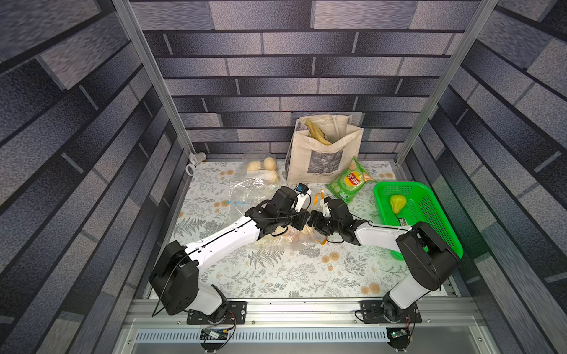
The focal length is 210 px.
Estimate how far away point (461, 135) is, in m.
0.83
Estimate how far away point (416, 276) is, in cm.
49.6
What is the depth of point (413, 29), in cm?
78.6
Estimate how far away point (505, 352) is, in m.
0.67
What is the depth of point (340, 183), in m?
1.03
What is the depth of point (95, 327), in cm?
62.7
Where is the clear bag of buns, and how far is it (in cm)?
(262, 167), 113.9 cm
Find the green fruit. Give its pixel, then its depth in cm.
(397, 202), 98.8 cm
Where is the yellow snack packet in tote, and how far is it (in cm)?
(315, 132), 97.4 cm
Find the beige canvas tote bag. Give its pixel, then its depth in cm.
(321, 148), 90.2 cm
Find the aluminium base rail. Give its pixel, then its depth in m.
(446, 326), 0.770 m
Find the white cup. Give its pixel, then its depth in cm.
(195, 158), 116.9 cm
